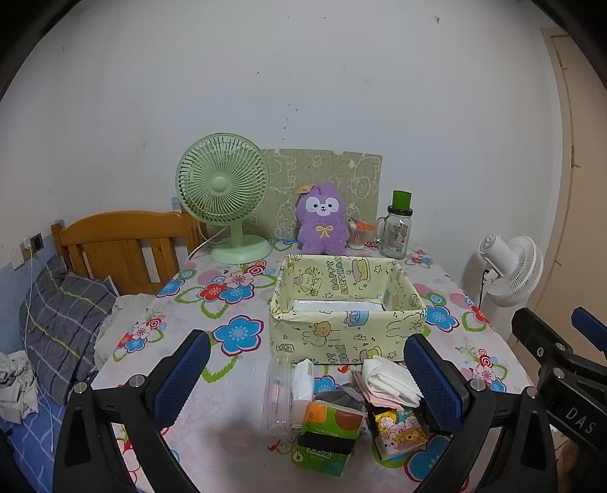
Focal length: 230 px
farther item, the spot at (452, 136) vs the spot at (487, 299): the spot at (487, 299)
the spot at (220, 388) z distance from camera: 262 millimeters
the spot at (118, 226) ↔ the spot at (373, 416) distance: 971 millimeters
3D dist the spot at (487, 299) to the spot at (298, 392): 1128 millimeters
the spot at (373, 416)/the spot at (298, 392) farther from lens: the spot at (298, 392)
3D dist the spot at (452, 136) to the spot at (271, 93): 613 millimeters
